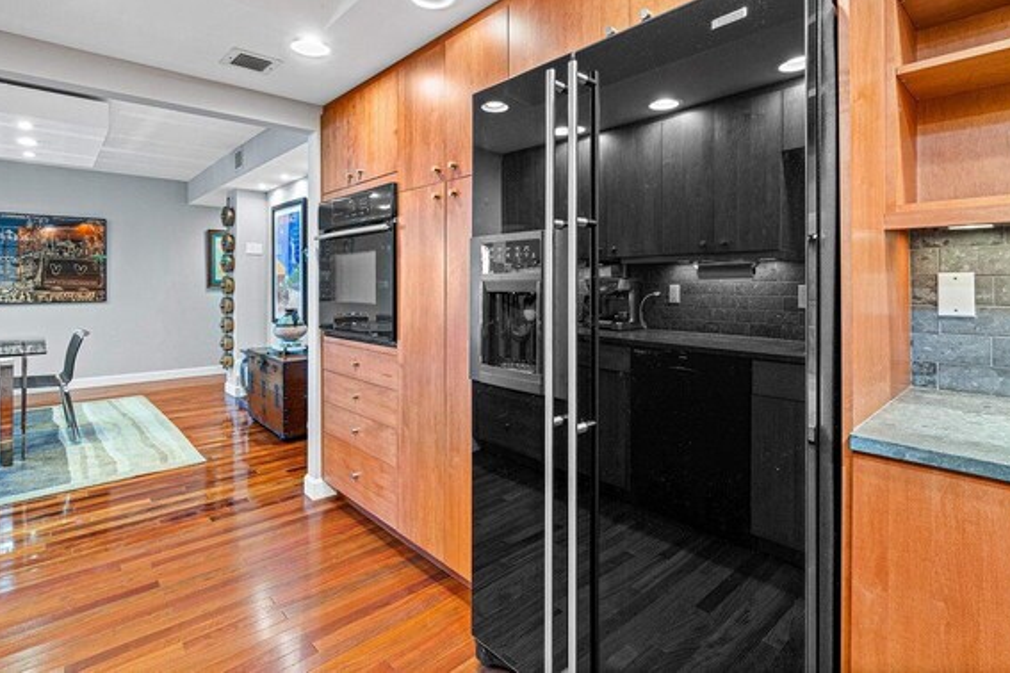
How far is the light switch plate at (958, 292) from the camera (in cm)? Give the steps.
Edges: (956, 272), (956, 317)
Actual size ≈ 12.1 cm
Apparent size = 317 - 272 = 45 px
Focal length ≈ 530 px
Distance from the camera = focal length · actual size / apparent size = 530 · 12.1 / 45 = 142.5 cm
